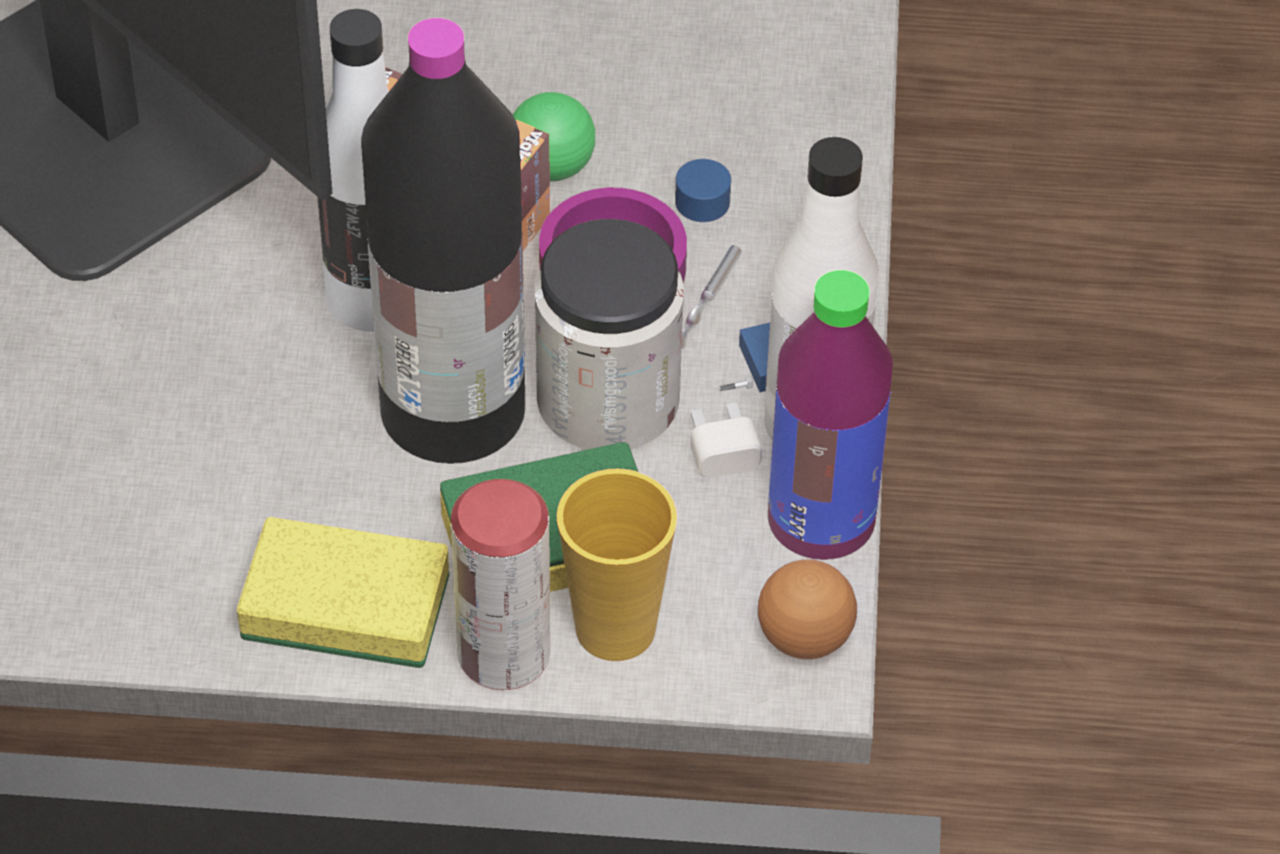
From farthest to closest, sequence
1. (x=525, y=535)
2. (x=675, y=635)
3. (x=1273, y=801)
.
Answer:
(x=1273, y=801) → (x=675, y=635) → (x=525, y=535)

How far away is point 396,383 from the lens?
2007 mm

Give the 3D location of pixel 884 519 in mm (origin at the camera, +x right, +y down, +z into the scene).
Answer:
(201, 76, 2823)

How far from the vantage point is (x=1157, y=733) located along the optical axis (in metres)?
2.694

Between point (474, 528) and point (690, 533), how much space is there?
20.6 centimetres

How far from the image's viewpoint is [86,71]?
2.159 m

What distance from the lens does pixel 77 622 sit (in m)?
1.970

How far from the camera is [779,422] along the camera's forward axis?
193.8 centimetres

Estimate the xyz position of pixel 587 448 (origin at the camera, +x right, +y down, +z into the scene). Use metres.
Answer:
(-0.031, 0.013, 2.046)

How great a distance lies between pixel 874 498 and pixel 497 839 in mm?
624

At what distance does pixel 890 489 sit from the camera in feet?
9.328

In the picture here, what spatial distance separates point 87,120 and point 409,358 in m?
0.351

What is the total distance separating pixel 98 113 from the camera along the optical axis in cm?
218.1

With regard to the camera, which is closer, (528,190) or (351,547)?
(351,547)

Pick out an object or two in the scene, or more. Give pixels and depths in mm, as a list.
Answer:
- bottle [445,255]: 1902 mm

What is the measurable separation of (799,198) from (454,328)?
12.83 inches

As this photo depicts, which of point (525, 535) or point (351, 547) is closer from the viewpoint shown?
point (525, 535)

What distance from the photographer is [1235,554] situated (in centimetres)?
280.5
